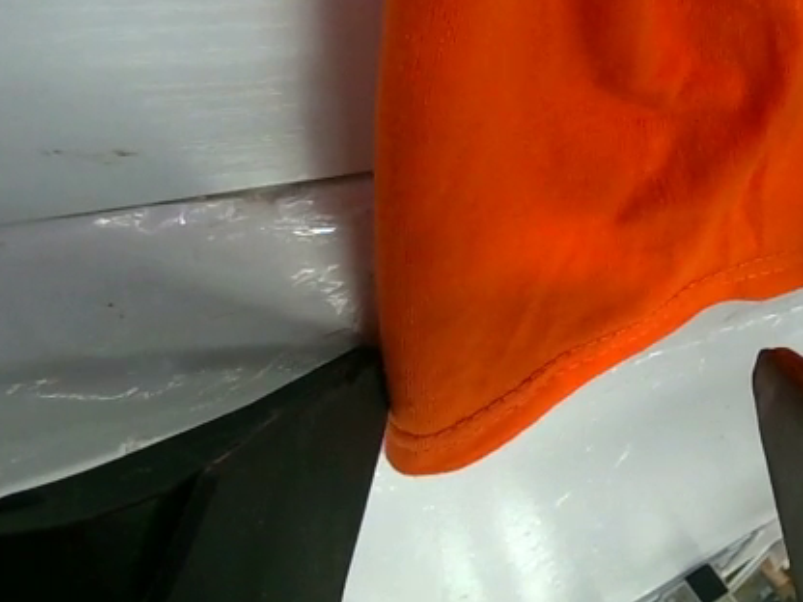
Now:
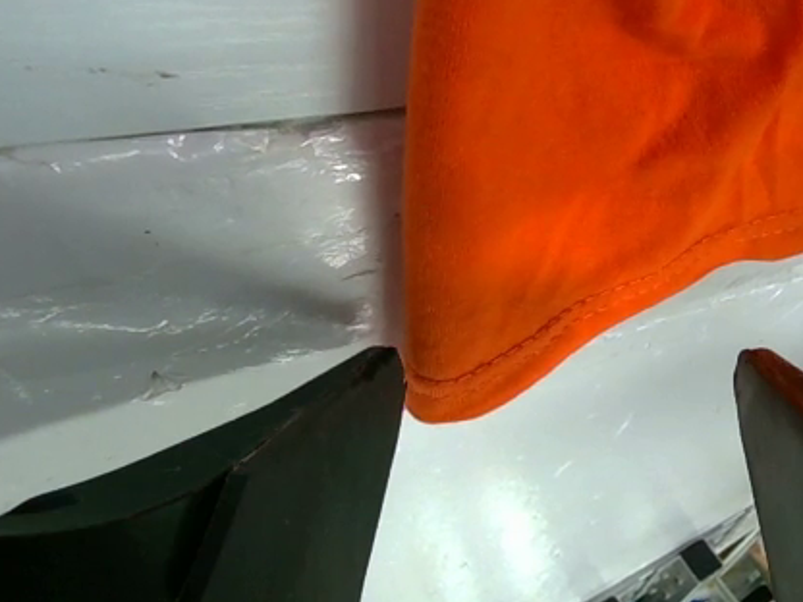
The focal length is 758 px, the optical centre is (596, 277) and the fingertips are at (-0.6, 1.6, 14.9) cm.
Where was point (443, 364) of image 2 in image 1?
[422, 420]
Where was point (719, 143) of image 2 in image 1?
[703, 192]
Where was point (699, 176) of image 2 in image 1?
[684, 225]
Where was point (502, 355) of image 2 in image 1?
[484, 409]
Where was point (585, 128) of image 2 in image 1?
[564, 183]
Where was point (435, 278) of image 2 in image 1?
[411, 335]
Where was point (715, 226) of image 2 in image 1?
[702, 271]
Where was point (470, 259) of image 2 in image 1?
[446, 313]
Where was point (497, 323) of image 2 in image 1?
[477, 378]
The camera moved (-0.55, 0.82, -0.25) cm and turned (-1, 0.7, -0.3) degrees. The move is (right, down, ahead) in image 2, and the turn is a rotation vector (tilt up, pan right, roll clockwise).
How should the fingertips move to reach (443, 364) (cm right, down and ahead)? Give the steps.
In image 1: (422, 420)
Lens distortion: small
Without the rotation = (422, 420) rotated by (1, -0.7, 0.3) degrees = (412, 406)
Parallax in y = 406 - 364 = 42 px
Pixels from centre = 406 - 277 = 129 px
Depth = (focal length · move down - pixels from centre · move ahead) / parallax = (758 · 0.82 - 129 · (-0.25)) / 42 = (621.56 - (-32.25)) / 42 = 653.81 / 42 = 15.6 cm
Right of the camera = (x - centre x) · depth / focal length = (443 - 596) · 15.6 / 758 = -3.1 cm
Down from the camera = (y - centre y) · depth / focal length = (364 - 277) · 15.6 / 758 = 1.8 cm
Offset = (right, down, depth) - fingertips = (-3.1, 1.8, 15.6) - (-0.6, 1.6, 14.9) = (-2.5, 0.2, 0.7) cm
Would the fingertips close on that exact spot? maybe
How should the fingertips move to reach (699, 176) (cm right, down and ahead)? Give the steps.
In image 1: (684, 225)
Lens distortion: small
Without the rotation = (684, 225) rotated by (1, -0.7, 0.3) degrees = (675, 212)
Parallax in y = 212 - 176 = 36 px
Pixels from centre = 212 - 277 = -65 px
Depth = (focal length · move down - pixels from centre · move ahead) / parallax = (758 · 0.82 - (-65) · (-0.25)) / 36 = (621.56 - 16.25) / 36 = 605.31 / 36 = 16.8 cm
Right of the camera = (x - centre x) · depth / focal length = (699 - 596) · 16.8 / 758 = 2.3 cm
Down from the camera = (y - centre y) · depth / focal length = (176 - 277) · 16.8 / 758 = -2.2 cm
Offset = (right, down, depth) - fingertips = (2.3, -2.2, 16.8) - (-0.6, 1.6, 14.9) = (2.9, -3.8, 1.9) cm
Would the fingertips close on that exact spot? no
